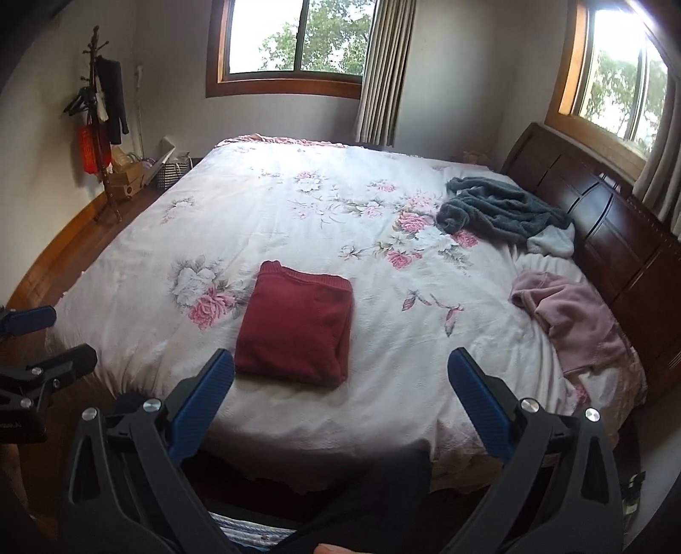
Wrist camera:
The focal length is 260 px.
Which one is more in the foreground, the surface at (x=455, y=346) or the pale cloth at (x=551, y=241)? surface at (x=455, y=346)
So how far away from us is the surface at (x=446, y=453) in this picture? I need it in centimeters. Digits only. 41.4
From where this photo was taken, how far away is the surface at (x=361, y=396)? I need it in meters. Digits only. 0.483
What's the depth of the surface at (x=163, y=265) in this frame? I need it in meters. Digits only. 0.649
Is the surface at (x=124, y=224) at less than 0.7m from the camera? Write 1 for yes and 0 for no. 0
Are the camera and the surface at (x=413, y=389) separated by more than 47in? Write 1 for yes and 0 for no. 0
